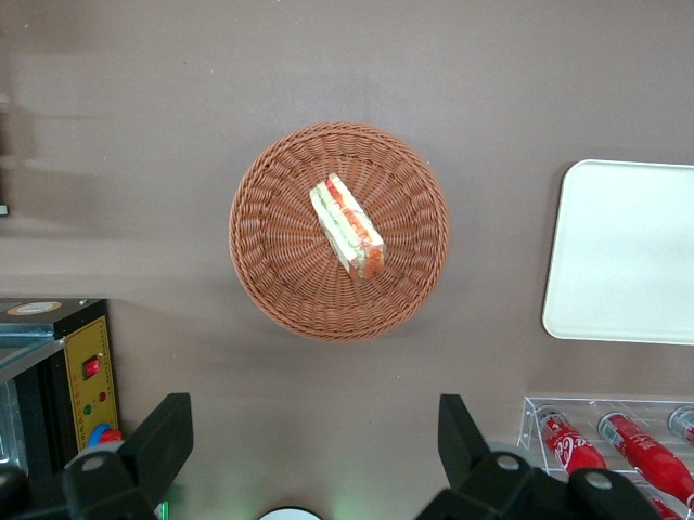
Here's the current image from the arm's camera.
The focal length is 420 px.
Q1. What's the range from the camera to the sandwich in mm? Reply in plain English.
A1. Approximately 508 millimetres.

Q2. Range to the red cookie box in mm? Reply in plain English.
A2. I don't see the red cookie box anywhere in the frame.

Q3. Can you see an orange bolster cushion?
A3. Nope.

